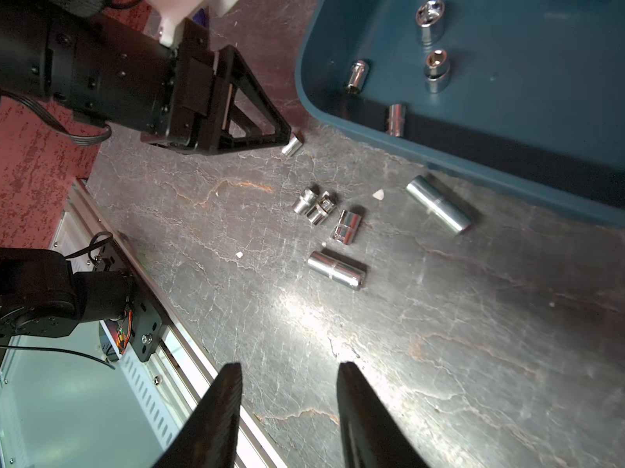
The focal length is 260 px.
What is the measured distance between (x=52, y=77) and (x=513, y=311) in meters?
0.304

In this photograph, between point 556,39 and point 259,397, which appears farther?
point 259,397

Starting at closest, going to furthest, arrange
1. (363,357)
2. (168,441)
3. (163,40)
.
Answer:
(163,40) < (363,357) < (168,441)

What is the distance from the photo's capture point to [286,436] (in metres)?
0.245

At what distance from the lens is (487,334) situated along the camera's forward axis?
0.193 metres

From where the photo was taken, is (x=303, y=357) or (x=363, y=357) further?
(x=303, y=357)

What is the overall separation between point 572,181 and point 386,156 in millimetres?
115

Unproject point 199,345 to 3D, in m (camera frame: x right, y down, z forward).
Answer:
(-0.136, 0.124, 0.303)

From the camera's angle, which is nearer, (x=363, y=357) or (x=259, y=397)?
(x=363, y=357)

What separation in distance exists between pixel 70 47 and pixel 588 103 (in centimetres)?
30.1

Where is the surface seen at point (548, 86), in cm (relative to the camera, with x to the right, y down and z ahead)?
(15.3, -9.0, 18.9)

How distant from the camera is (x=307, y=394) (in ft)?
0.791

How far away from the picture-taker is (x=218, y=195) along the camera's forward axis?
31.3cm

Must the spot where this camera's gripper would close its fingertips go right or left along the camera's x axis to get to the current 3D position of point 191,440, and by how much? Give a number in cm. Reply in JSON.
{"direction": "left", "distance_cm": 1.9}

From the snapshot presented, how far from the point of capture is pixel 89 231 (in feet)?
1.469

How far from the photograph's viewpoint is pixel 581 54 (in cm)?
18.3

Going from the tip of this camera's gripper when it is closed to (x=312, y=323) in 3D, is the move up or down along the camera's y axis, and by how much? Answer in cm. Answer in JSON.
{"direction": "down", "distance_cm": 2.8}

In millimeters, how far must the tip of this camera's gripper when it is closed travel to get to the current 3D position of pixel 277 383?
183

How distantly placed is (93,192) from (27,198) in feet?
0.463

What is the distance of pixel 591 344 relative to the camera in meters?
0.173

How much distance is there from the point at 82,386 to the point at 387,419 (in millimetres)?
558

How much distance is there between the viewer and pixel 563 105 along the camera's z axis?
0.185 metres

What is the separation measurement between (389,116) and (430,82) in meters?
0.035

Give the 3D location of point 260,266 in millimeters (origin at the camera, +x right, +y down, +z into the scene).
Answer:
(-57, 32, 276)

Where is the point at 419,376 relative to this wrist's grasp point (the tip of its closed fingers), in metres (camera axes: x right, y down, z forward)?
(0.088, 0.049, 0.111)

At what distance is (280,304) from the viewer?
0.859ft

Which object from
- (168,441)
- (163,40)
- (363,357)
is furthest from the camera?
(168,441)
